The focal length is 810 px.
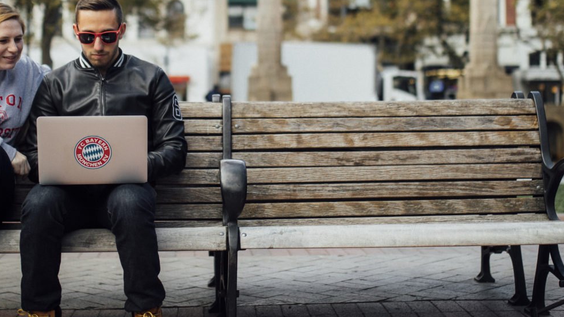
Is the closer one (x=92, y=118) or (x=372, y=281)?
(x=92, y=118)

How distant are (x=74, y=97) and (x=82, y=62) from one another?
17 centimetres

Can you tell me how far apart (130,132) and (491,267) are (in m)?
3.21

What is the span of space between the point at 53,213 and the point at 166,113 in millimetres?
712

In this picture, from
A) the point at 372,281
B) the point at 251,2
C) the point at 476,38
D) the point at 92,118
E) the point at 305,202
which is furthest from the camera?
the point at 251,2

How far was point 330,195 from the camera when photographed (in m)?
4.03

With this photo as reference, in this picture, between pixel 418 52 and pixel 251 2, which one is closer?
pixel 418 52

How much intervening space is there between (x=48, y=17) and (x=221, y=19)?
93.6ft

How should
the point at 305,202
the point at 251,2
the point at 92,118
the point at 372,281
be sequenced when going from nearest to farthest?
the point at 92,118
the point at 305,202
the point at 372,281
the point at 251,2

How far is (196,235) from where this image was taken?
3570 millimetres

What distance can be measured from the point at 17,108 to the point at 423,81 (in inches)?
1605

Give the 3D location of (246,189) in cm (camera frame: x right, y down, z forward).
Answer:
(-16, 14, 373)

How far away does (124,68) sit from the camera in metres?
3.84

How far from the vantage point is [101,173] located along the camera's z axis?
11.4 feet

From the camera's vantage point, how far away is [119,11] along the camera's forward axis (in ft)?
12.4

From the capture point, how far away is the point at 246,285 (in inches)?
205

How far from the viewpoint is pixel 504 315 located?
4.43 metres

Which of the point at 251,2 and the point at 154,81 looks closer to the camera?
the point at 154,81

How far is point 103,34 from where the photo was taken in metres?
3.66

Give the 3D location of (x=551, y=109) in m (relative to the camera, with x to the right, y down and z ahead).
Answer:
(5.62, -1.03, 16.83)

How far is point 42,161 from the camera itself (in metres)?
3.44

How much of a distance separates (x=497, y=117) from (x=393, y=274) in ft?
5.52

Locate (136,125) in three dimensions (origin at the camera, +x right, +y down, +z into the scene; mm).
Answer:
(-620, -141, 3433)
